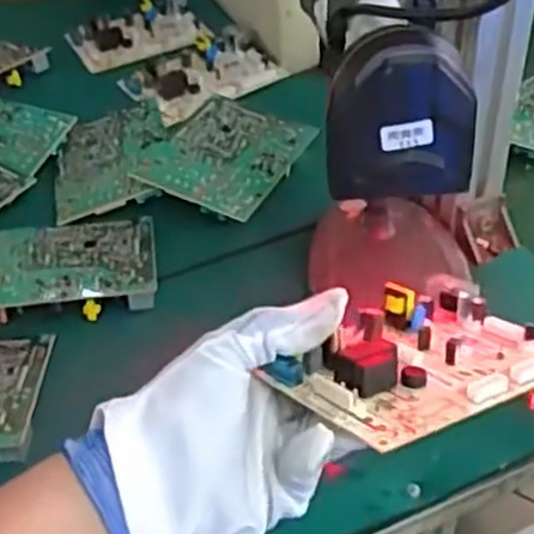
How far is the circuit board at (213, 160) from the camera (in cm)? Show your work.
Opposite edges: (132, 174), (317, 129)
True size ≈ 15.3 cm
Size in the image = √((317 − 132)² + (174 − 129)²) = 190 px
Focal length ≈ 810 px
Distance from the camera = focal length × true size ÷ size in the image = 810 × 15.3 ÷ 190 = 65.2 cm
